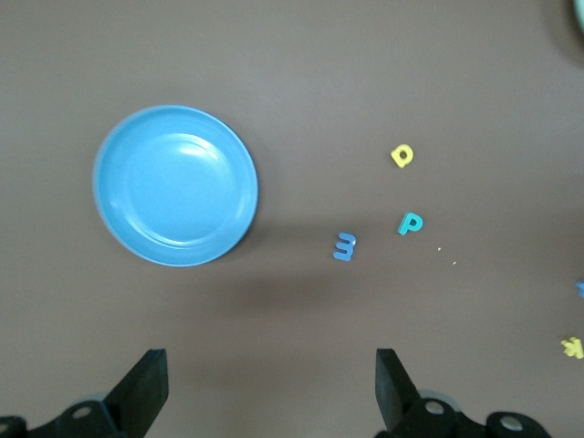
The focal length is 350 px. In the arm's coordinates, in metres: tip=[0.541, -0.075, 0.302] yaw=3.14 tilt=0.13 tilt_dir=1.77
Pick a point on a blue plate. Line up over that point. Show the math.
Blue plate: pixel (176, 186)
Where the gripper would land: (280, 219)
Offset right in the picture ≈ -0.132 m
Offset up in the picture ≈ 0.048 m
Picture right, in the arm's axes = (cos(yaw), sin(yaw)) = (cos(3.14), sin(3.14)) = (-1.000, 0.002)
Picture up, in the arm's axes = (-sin(yaw), cos(yaw)) = (-0.002, -1.000)
Move = offset right × picture right + offset up × picture up = -0.132 × (-1.000, 0.002) + 0.048 × (-0.002, -1.000) = (0.132, -0.048) m
Target = tip + move = (0.541, -0.075) + (0.132, -0.048) = (0.673, -0.123) m
Length of the move = √(0.132² + (-0.048)²) = 0.140 m
Lined up to begin with (within 0.02 m)? 0.140 ≥ 0.02, so no
